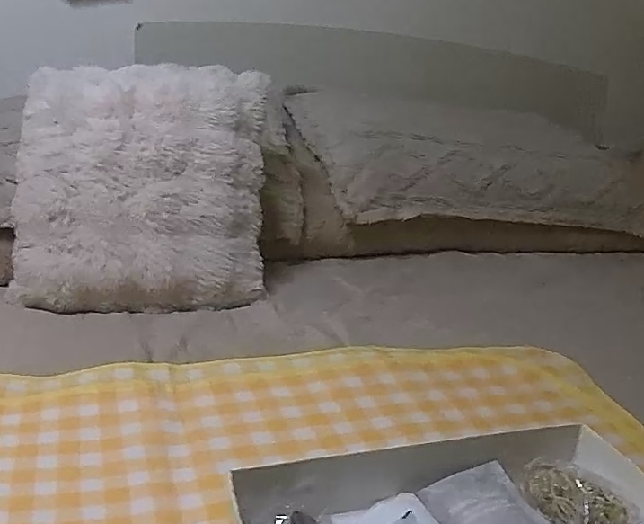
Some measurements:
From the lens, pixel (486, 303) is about 97 cm away.
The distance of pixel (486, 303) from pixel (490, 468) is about 48 cm.
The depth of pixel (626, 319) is 95 cm.
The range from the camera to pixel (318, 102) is 132 cm.
